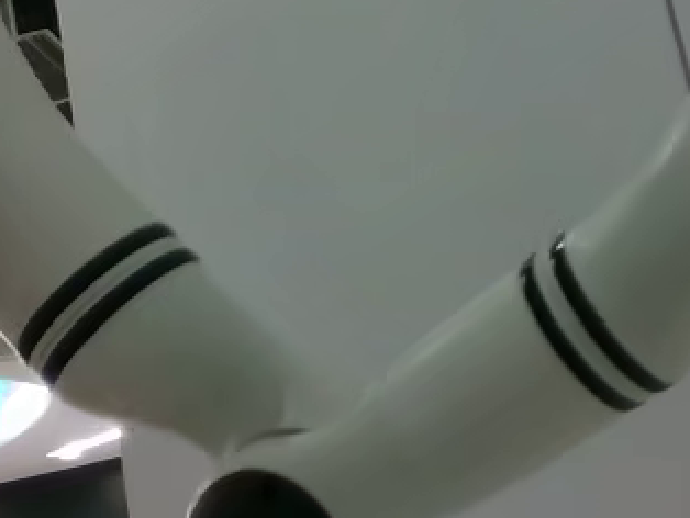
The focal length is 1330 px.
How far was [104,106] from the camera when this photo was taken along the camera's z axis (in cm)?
83.8

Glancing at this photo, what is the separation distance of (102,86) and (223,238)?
127 mm

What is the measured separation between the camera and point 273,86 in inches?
32.36

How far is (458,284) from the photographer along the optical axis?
0.781 m

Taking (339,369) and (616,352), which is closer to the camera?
(616,352)

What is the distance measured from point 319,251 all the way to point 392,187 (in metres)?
0.058

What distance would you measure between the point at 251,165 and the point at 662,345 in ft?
1.351

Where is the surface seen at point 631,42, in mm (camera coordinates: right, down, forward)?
(171, -129, 786)

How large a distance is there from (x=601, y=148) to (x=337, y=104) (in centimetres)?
16.2

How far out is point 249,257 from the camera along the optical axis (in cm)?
80.6

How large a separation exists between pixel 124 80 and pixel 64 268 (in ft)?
1.151

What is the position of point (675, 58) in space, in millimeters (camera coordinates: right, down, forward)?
(196, -119, 779)

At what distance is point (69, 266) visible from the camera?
510 millimetres

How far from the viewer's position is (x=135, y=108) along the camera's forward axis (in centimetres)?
83.5

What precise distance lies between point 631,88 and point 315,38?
196 millimetres

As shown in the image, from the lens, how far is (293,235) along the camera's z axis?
0.804 metres

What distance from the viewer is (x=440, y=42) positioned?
2.649 ft

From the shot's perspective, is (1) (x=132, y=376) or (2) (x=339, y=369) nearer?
(1) (x=132, y=376)

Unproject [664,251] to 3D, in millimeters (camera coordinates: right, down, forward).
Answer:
(106, -3, 437)

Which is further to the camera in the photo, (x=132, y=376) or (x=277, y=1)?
(x=277, y=1)

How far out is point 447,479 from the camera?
18.25 inches
